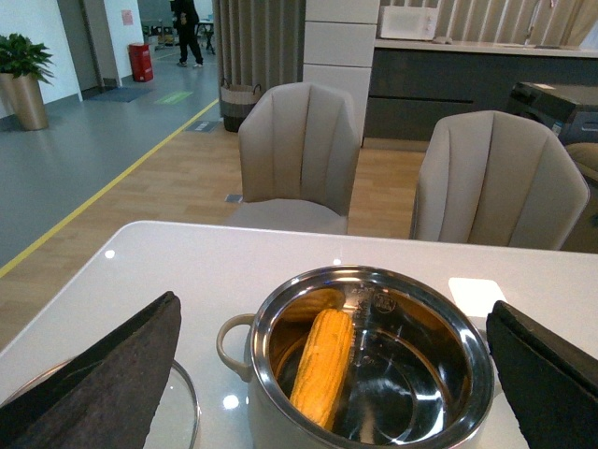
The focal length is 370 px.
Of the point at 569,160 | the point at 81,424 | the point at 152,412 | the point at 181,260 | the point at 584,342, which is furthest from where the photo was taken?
the point at 569,160

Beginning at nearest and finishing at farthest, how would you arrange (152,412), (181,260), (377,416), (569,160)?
(152,412)
(377,416)
(181,260)
(569,160)

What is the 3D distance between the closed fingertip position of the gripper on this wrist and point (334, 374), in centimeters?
31.7

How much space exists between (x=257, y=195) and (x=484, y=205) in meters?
0.863

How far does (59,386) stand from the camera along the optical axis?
65 mm

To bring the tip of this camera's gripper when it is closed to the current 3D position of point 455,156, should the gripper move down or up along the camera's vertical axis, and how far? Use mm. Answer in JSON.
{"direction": "up", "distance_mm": 244}

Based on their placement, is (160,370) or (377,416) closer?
(160,370)

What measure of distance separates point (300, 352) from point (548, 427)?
378mm

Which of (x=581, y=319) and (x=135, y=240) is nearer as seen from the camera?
(x=581, y=319)

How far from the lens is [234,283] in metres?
0.669

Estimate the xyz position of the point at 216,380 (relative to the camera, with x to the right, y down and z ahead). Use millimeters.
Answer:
(-106, 196, 485)

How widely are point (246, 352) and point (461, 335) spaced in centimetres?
22.4

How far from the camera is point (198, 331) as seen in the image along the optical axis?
561mm

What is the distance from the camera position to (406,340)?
44.5cm

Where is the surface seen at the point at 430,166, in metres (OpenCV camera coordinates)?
(0.392, -0.186, 1.101)

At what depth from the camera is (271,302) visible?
40.9 cm

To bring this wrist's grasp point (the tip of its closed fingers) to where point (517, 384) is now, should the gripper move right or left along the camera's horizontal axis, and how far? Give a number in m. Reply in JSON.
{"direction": "right", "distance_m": 0.043}

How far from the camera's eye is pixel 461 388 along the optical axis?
1.195 feet

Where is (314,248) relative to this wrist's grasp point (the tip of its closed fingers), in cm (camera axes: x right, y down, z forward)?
(2.5, 1.6, 66.7)

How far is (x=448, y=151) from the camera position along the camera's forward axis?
1121mm

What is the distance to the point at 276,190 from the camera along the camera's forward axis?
1.615 meters

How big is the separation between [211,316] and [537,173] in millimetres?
1046

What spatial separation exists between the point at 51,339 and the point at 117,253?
8.67 inches

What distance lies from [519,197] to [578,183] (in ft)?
0.494

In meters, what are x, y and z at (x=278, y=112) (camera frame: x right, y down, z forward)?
(-0.075, -0.468, 1.489)

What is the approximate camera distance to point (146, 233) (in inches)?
31.33
